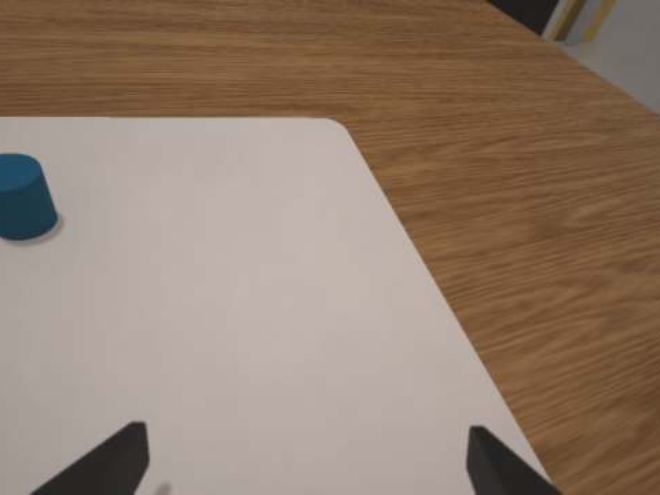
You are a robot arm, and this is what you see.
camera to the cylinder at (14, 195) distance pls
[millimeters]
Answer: 156
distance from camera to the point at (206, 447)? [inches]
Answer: 5.2
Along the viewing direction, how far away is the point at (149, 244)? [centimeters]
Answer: 17.9
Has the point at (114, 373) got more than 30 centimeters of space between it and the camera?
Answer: No.
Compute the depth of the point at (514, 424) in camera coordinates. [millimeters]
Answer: 154
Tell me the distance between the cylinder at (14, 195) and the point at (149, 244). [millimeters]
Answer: 47
